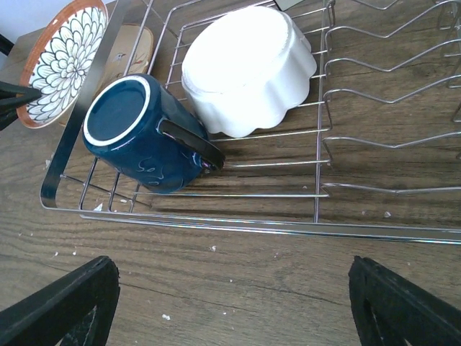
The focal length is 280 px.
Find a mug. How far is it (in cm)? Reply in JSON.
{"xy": [138, 129], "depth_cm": 21.5}
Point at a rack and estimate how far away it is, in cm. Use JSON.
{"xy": [298, 187], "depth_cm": 26.3}
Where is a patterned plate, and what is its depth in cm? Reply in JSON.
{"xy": [61, 57], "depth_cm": 46.0}
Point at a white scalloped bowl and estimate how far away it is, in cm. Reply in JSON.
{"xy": [248, 66], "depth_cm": 24.8}
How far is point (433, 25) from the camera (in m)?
0.270
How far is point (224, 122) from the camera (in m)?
0.269
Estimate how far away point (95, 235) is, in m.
0.344
